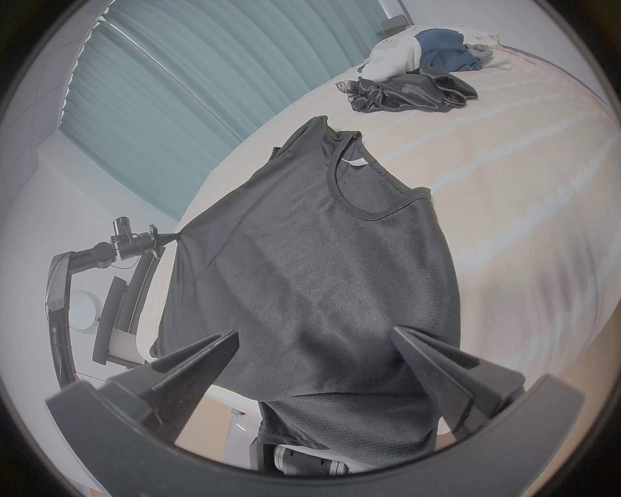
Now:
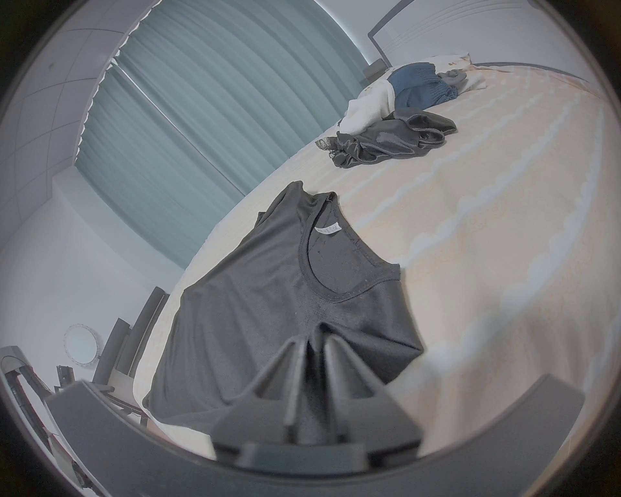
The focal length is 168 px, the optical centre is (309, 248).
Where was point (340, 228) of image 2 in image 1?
[366, 162]
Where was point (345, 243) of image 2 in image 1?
[372, 175]
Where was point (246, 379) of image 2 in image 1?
[277, 298]
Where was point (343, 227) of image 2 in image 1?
[369, 162]
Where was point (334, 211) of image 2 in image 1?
[358, 148]
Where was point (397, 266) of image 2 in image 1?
[428, 189]
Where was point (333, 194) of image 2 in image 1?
[358, 133]
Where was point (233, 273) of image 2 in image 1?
[245, 209]
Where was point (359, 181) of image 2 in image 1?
[381, 125]
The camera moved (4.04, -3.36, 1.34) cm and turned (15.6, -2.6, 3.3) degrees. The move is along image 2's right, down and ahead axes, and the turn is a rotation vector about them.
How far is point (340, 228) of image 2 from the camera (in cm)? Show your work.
Match in image 1: (366, 162)
Lens distortion: too large to triangulate
Depth by eye ≈ 20.0 cm
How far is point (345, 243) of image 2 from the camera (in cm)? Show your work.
Match in image 1: (372, 175)
Lens distortion: too large to triangulate
Depth by eye ≈ 18.0 cm
